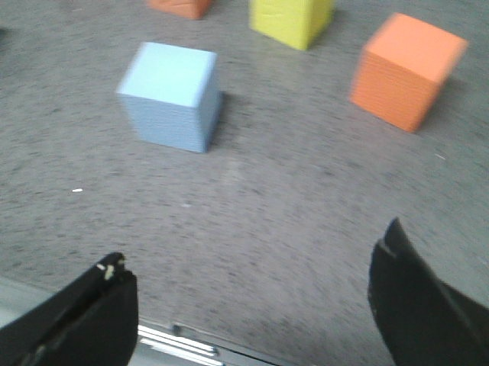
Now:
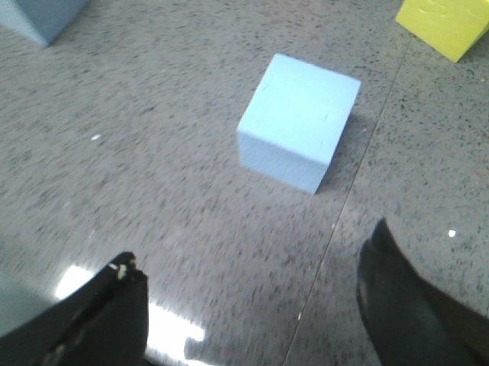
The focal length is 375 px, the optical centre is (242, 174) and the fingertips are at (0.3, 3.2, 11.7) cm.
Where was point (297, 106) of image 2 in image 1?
[167, 73]
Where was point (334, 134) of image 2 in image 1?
[197, 88]
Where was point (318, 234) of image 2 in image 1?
[210, 181]
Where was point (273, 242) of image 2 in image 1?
[173, 192]
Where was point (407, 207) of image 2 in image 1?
[279, 152]
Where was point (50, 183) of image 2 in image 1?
out of view
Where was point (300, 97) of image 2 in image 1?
[170, 67]
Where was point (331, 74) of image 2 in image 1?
[194, 51]
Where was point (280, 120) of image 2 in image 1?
[155, 84]
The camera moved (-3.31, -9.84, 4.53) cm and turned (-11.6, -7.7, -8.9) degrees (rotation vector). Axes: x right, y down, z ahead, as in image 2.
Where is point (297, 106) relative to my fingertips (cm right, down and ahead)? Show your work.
Same point in image 1: (167, 73)
Lens distortion: small
Without the rotation = (167, 73) rotated by (11.6, 7.7, 8.9) degrees = (238, -19)
Shift in y = -19 − 106 = -125 px
Pixels from centre = -19 − 174 = -193 px
Depth = (focal length × move down − pixels from centre × move ahead) / shift = (375 × (-9.84) − (-193) × 4.53) / (-125) = (-3690 − (-874.29)) / (-125) = -2815.71 / (-125) = 22.5 cm
Right of the camera = (x − centre x) × depth / focal length = (297 − 242) × 22.5 / 375 = 3.3 cm
Down from the camera = (y − centre y) × depth / focal length = (106 − 174) × 22.5 / 375 = -4.1 cm
Offset = (right, down, depth) − fingertips = (3.3, -4.1, 22.5) − (0.3, 3.2, 11.7) = (3.0, -7.3, 10.8) cm
Between the fingers? no
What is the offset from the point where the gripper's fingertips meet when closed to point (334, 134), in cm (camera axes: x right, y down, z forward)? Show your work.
Same point in image 1: (197, 88)
Lens distortion: small
Without the rotation = (197, 88) rotated by (11.6, 7.7, 8.9) degrees = (267, 1)
Shift in y = 1 − 134 = -133 px
Pixels from centre = 1 − 174 = -173 px
Depth = (focal length × move down − pixels from centre × move ahead) / shift = (375 × (-9.84) − (-173) × 4.53) / (-133) = (-3690 − (-783.69)) / (-133) = -2906.31 / (-133) = 21.9 cm
Right of the camera = (x − centre x) × depth / focal length = (334 − 242) × 21.9 / 375 = 5.4 cm
Down from the camera = (y − centre y) × depth / focal length = (134 − 174) × 21.9 / 375 = -2.3 cm
Offset = (right, down, depth) − fingertips = (5.4, -2.3, 21.9) − (0.3, 3.2, 11.7) = (5.1, -5.5, 10.2) cm
Between the fingers? no
